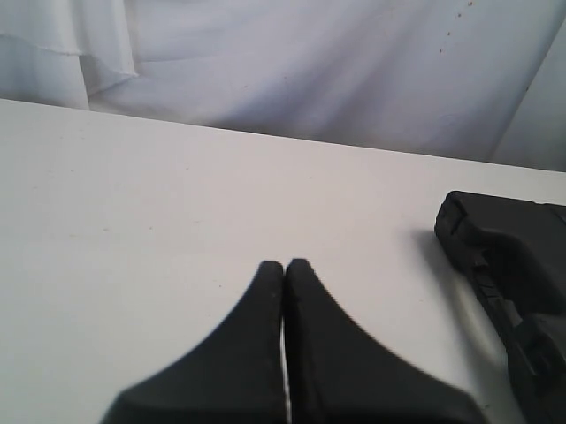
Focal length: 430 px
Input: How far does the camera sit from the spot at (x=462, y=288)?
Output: ~0.429 metres
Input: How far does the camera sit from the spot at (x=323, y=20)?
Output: ~0.749 metres
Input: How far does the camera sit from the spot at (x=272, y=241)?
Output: ~0.453 metres
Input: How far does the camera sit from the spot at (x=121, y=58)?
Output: ~0.768 metres
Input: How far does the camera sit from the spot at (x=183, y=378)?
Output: ~0.061 metres
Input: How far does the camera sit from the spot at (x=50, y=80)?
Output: ~0.747 metres
